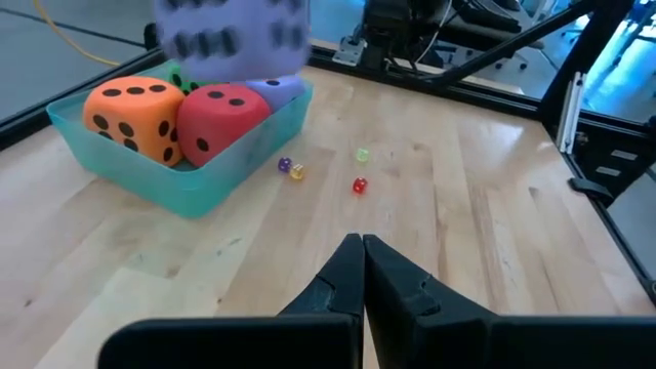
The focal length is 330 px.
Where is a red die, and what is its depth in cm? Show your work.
Position in the image: (223, 109)
Edge pixels: (179, 142), (249, 90)
Size in the image = sqrt((249 - 179)**2 + (142 - 90)**2) = 87 px
Physical size ~ 9.6 cm
Depth = focal length * physical size / size in the image = 330 * 9.6 / 87 = 36.4 cm
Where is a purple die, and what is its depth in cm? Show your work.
Position in the image: (233, 40)
Edge pixels: (160, 40), (308, 40)
Size in the image = 308 - 160 = 148 px
Physical size ~ 11.8 cm
Depth = focal length * physical size / size in the image = 330 * 11.8 / 148 = 26.3 cm
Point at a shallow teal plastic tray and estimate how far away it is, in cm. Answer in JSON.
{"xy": [188, 190], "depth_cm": 30.1}
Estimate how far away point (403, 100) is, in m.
0.633
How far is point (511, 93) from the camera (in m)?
0.702
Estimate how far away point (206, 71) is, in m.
0.268
